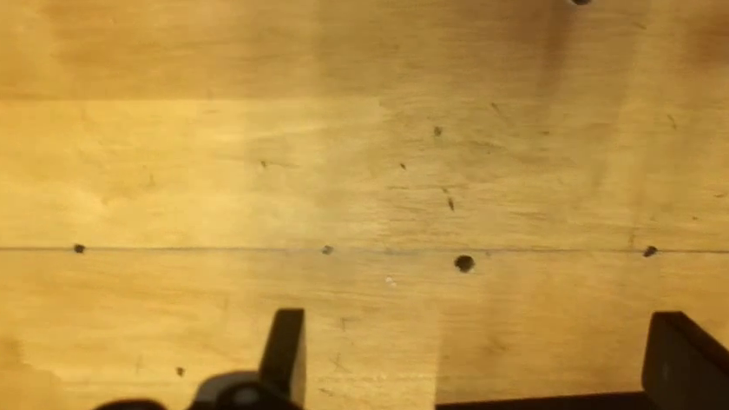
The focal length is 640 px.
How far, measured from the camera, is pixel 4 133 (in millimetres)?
304

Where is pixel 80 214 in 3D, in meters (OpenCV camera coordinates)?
(-0.142, 0.005, 0.318)

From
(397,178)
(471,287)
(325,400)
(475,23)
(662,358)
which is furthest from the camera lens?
(325,400)

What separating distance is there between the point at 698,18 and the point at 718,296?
13.9 centimetres

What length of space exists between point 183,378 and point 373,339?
0.365 feet

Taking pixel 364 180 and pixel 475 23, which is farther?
pixel 364 180

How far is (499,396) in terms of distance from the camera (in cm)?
35.1

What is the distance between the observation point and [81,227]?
1.053 feet

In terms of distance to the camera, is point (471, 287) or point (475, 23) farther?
point (471, 287)

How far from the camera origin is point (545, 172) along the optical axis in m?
0.30

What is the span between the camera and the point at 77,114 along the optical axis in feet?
0.98

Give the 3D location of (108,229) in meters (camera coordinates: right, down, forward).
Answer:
(-0.129, 0.013, 0.321)

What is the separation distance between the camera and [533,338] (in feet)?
1.10

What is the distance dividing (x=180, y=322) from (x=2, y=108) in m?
0.14

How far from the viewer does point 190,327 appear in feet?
1.12

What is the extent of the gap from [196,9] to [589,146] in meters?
0.18

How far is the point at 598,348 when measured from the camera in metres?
0.34

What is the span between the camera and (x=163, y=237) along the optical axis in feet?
1.05

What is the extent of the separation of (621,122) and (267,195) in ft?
0.55

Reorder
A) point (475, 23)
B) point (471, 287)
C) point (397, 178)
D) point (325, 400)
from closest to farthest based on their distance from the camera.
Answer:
point (475, 23) → point (397, 178) → point (471, 287) → point (325, 400)

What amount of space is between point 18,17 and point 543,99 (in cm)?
23.4

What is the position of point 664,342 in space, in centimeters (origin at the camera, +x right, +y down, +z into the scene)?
(7.1, 3.3, 15.1)
